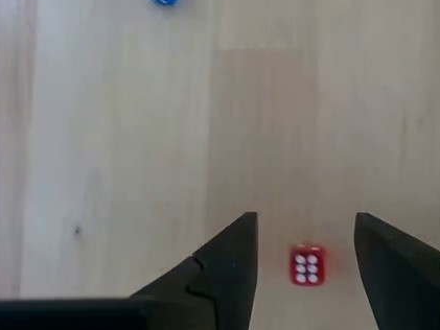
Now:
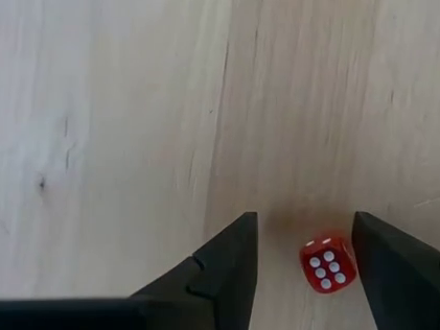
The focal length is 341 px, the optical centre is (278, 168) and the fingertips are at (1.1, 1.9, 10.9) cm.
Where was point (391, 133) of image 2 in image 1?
[338, 162]
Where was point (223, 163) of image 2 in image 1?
[215, 196]
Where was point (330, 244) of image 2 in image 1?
[311, 249]
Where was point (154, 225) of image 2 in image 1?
[165, 251]
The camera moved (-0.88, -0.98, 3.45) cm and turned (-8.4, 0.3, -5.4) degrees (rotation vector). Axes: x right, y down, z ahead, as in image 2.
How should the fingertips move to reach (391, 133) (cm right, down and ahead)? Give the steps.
In image 1: (338, 162)
Lens distortion: small
Corrected for the turn = (338, 162) rotated by (8.4, -0.3, 5.4) degrees = (340, 117)
Shift in x = 340 - 391 = -51 px
Pixels from centre = 340 - 278 = 62 px
Depth = (focal length * move right - pixels from centre * move ahead) / shift = (341 * (-0.88) - 62 * 3.45) / (-51) = (-300.08 - 213.9) / (-51) = -513.98 / (-51) = 10.1 cm
Right of the camera = (x - centre x) * depth / focal length = (391 - 278) * 10.1 / 341 = 3.3 cm
Down from the camera = (y - centre y) * depth / focal length = (133 - 168) * 10.1 / 341 = -1.0 cm
From the fingertips = (right, down, depth) - fingertips = (3.3, -1.0, 10.1) - (1.1, 1.9, 10.9) = (2.2, -2.9, -0.8) cm
Between the fingers? no
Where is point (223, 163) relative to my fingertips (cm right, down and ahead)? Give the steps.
In image 1: (215, 196)
Lens distortion: small
Corrected for the turn = (215, 196) rotated by (8.4, -0.3, 5.4) degrees = (213, 140)
Shift in y = 140 - 163 = -23 px
Pixels from centre = 140 - 168 = -28 px
Depth = (focal length * move down - pixels from centre * move ahead) / shift = (341 * (-0.98) - (-28) * 3.45) / (-23) = (-334.18 - (-96.6)) / (-23) = -237.58 / (-23) = 10.3 cm
Right of the camera = (x - centre x) * depth / focal length = (223 - 278) * 10.3 / 341 = -1.7 cm
Down from the camera = (y - centre y) * depth / focal length = (163 - 168) * 10.3 / 341 = -0.2 cm
From the fingertips = (right, down, depth) - fingertips = (-1.7, -0.2, 10.3) - (1.1, 1.9, 10.9) = (-2.8, -2.1, -0.6) cm
Between the fingers? no
